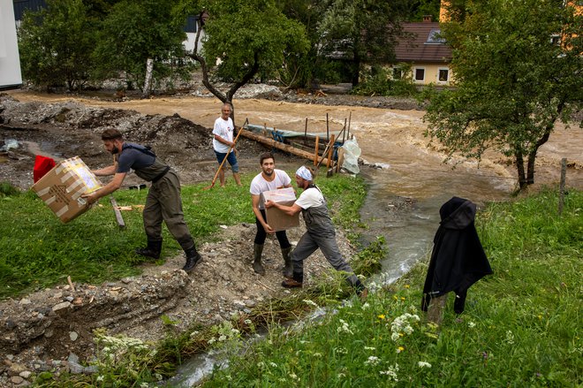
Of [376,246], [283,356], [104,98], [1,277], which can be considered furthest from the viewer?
[104,98]

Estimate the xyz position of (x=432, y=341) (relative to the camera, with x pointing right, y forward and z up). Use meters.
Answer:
(1.44, 5.87, -1.51)

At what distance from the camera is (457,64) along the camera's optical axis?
57.9 feet

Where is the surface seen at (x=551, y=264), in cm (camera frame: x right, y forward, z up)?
(397, 877, -108)

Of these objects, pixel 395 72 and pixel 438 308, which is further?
pixel 395 72

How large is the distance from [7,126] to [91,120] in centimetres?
308

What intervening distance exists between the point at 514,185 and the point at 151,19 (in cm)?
1965

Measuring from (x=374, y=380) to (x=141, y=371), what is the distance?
2437 mm

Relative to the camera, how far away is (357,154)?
1688 centimetres

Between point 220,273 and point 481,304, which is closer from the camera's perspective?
point 481,304

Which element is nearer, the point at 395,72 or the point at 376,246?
the point at 376,246

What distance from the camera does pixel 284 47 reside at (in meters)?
20.9

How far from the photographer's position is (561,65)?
13.7 meters

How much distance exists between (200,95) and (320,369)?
31628mm

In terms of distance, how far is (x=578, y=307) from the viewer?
679 centimetres

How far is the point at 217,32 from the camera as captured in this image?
1950 cm

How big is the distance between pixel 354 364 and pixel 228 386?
121 centimetres

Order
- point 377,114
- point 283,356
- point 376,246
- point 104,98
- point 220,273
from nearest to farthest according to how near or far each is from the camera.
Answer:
point 283,356 → point 220,273 → point 376,246 → point 377,114 → point 104,98

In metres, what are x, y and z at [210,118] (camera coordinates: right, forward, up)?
(-3.76, 26.78, 3.50)

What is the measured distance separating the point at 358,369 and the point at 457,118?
414 inches

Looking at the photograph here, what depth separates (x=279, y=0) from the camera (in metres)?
36.8

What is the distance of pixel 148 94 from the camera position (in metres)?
33.3

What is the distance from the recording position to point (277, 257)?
9.44 metres
